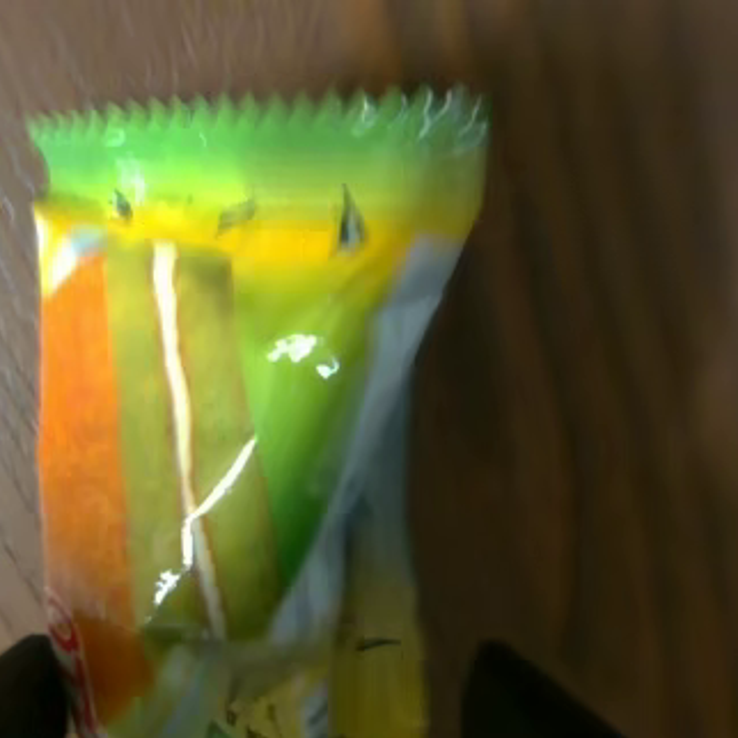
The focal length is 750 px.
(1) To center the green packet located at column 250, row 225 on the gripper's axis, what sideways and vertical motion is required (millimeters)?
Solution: left: 0 millimetres, up: 56 millimetres
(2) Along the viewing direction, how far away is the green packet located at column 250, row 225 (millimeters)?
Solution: 74 millimetres
